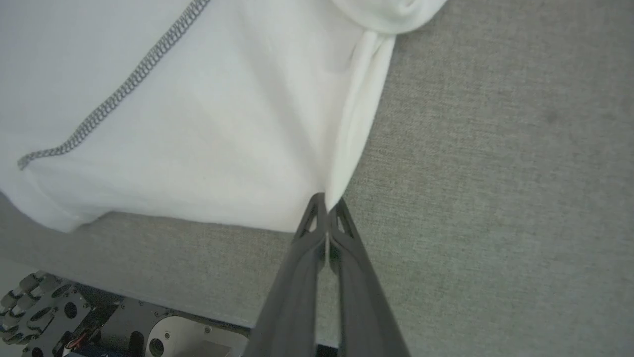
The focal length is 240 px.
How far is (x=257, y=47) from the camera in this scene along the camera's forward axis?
0.124m

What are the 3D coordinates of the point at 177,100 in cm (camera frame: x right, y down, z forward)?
(-7.7, -4.3, 13.4)

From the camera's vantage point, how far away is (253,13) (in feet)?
0.379

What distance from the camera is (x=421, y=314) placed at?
4.92 inches

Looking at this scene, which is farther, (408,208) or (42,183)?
(42,183)

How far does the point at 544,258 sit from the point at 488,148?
0.062m

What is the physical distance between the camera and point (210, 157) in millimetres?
135

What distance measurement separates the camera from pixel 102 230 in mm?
154

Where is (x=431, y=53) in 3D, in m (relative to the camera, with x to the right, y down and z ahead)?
(0.055, -0.059, 0.114)

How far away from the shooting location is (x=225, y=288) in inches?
5.67

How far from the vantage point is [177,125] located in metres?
0.136

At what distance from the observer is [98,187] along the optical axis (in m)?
0.141

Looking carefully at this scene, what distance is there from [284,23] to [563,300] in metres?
0.196

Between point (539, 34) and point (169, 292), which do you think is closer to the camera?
point (539, 34)

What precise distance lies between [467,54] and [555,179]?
0.073 metres

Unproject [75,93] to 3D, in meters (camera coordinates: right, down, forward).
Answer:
(-0.147, -0.051, 0.142)

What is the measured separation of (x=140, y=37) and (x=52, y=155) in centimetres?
9.4

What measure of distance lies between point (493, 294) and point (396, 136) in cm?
9.4

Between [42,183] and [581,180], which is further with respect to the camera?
[42,183]

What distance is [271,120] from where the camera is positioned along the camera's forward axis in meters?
0.128
